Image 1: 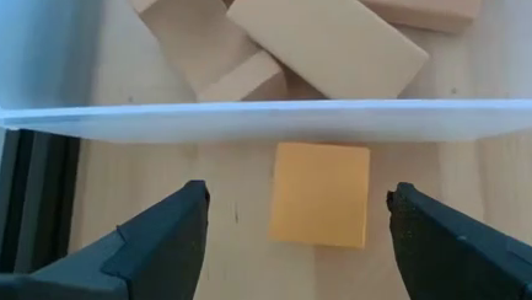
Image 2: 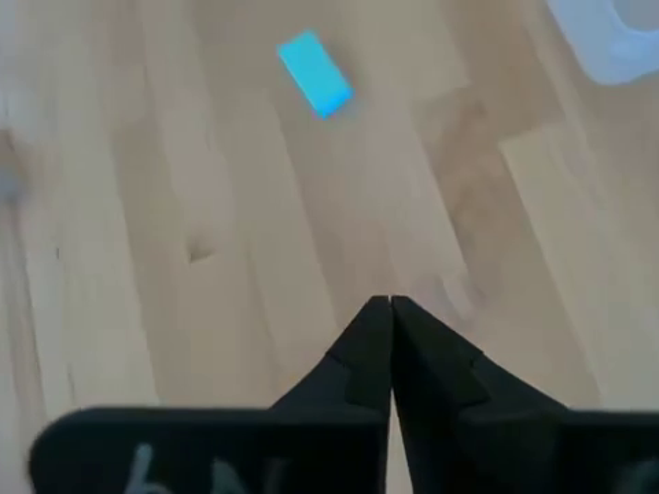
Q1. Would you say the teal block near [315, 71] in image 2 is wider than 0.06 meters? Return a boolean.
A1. false

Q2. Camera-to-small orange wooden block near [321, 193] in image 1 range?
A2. about 0.124 meters

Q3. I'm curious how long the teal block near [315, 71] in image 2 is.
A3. about 0.064 meters

